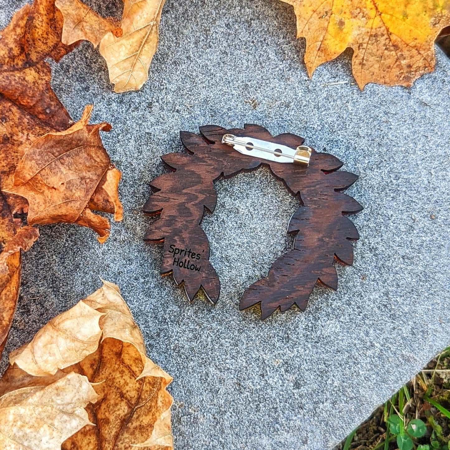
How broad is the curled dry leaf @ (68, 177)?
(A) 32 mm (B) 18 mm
(A) 32 mm
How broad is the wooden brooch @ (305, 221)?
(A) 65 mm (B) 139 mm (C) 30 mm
(A) 65 mm
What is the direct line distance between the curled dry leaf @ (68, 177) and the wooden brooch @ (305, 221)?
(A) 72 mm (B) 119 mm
(A) 72 mm
